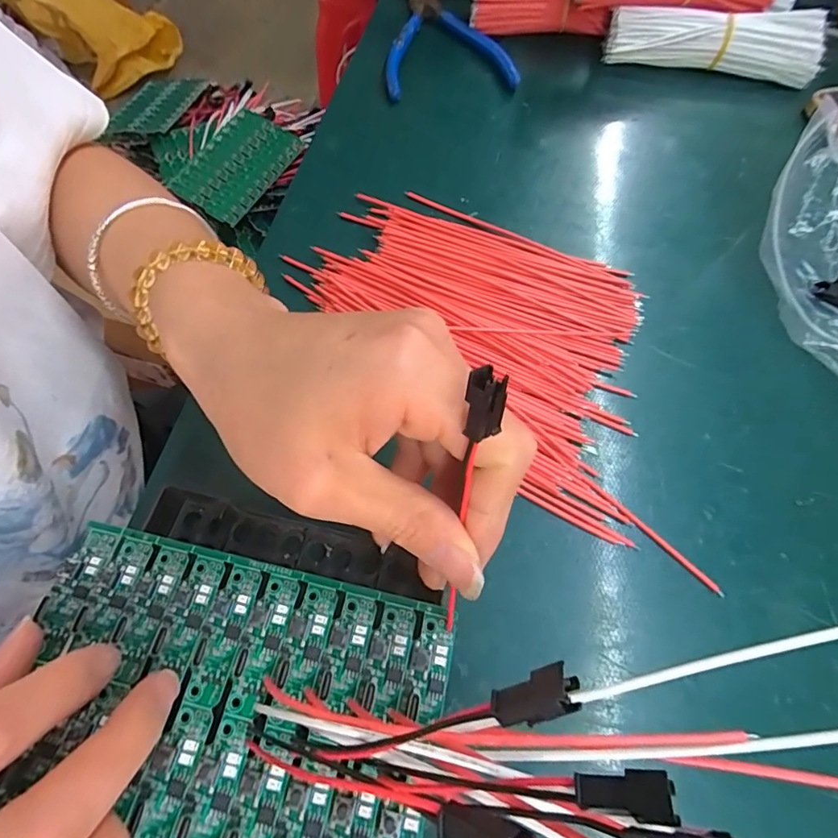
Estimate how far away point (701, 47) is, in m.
0.35
